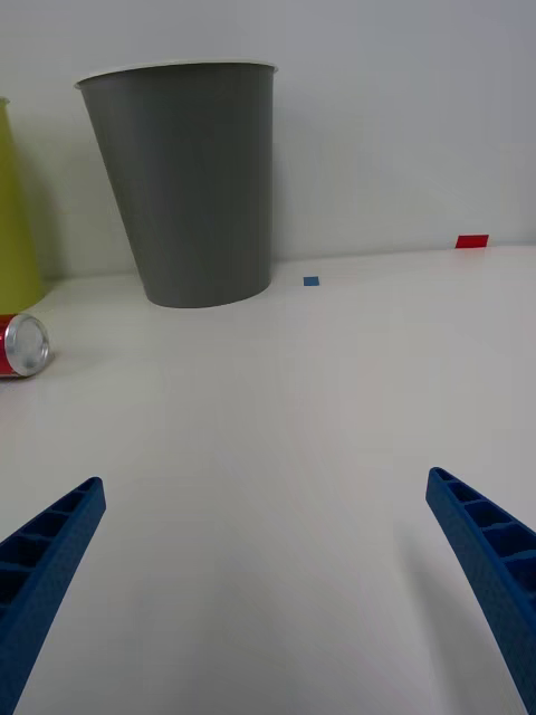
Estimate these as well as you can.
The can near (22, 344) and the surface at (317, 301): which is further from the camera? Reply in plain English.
It's the surface at (317, 301).

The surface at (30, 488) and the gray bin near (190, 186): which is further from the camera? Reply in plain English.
It's the gray bin near (190, 186).

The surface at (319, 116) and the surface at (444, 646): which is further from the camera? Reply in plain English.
It's the surface at (319, 116).

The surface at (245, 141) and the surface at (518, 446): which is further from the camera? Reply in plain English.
It's the surface at (245, 141).

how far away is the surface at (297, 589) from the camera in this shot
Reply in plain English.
I'd estimate 179 mm.

